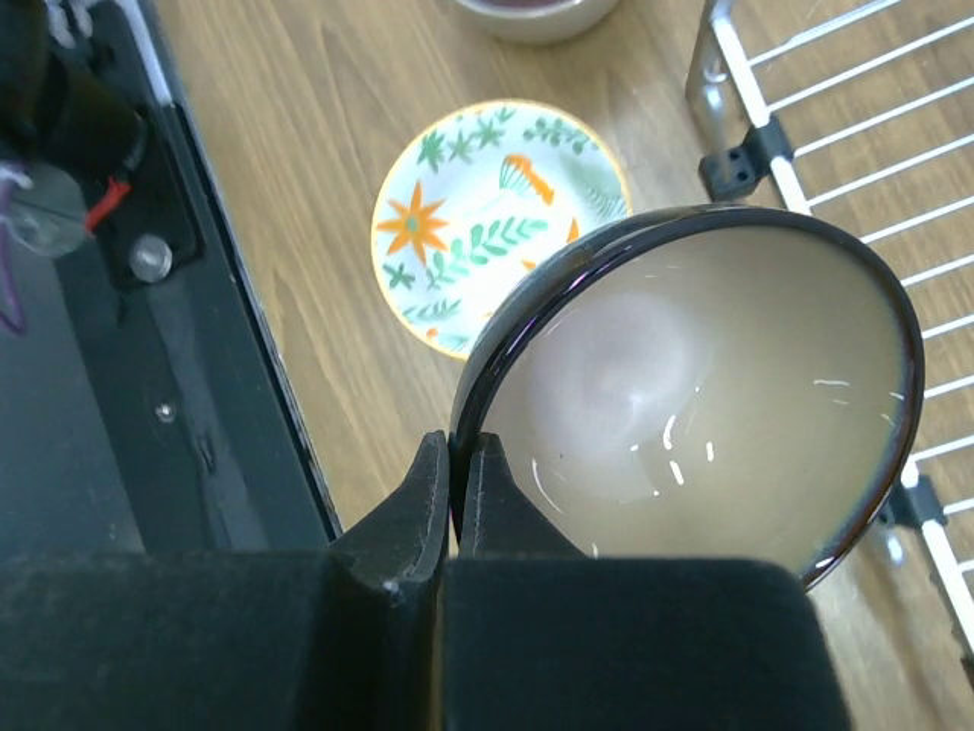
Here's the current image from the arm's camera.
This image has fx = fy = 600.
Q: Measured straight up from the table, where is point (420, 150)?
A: approx. 0.065 m
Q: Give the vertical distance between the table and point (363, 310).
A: approx. 0.000 m
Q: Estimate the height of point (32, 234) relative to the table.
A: approx. 0.018 m
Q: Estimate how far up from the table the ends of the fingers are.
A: approx. 0.185 m
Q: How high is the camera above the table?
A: approx. 0.330 m
